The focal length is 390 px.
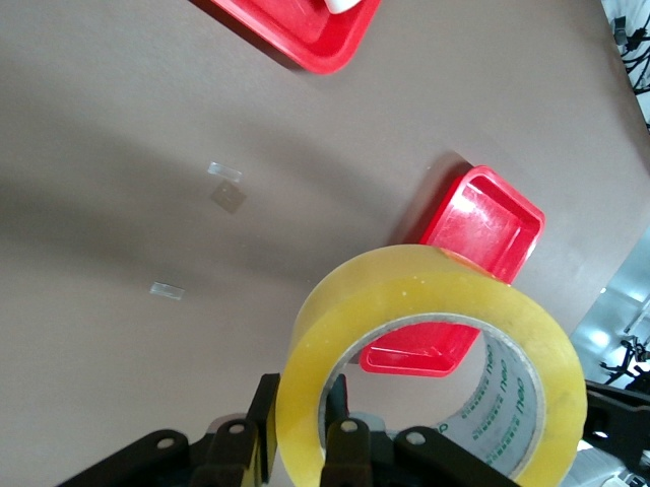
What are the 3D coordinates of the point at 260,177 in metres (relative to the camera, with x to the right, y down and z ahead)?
(-0.067, -0.070, 0.391)

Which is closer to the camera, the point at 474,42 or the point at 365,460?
the point at 365,460

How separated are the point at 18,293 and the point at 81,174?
0.379 ft

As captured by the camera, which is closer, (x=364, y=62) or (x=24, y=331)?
(x=24, y=331)

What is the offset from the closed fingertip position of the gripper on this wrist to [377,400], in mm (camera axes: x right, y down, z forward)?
(96, 205, 525)

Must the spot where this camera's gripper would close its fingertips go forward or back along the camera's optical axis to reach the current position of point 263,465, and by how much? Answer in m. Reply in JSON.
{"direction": "back", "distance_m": 0.037}

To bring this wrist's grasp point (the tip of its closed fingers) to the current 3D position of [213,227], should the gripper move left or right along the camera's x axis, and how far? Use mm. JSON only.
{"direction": "left", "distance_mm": 103}

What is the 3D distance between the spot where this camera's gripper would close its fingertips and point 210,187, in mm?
258

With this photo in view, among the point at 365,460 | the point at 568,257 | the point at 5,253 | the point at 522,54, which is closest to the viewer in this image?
the point at 365,460

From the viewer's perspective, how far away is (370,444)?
0.363 feet

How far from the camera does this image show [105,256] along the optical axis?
347mm

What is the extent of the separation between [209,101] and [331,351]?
0.280m

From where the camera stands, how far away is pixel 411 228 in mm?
540

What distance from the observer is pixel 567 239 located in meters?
0.805

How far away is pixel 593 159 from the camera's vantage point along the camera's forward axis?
717 millimetres

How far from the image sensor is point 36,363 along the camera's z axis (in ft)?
1.170

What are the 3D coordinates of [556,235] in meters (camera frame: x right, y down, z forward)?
(0.449, -0.024, 0.770)

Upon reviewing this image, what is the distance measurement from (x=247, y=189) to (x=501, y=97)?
36.5 cm

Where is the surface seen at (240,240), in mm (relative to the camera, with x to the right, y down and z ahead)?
(-92, -7, 411)

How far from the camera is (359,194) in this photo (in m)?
0.466

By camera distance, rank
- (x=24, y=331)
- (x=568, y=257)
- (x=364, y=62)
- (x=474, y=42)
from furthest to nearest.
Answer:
1. (x=568, y=257)
2. (x=474, y=42)
3. (x=364, y=62)
4. (x=24, y=331)

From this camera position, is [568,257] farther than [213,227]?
Yes

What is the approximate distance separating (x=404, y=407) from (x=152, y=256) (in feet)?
1.895

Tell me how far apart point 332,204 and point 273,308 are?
0.472 feet

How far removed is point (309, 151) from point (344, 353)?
308mm

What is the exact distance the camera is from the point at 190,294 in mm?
408

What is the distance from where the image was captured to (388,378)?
2.227ft
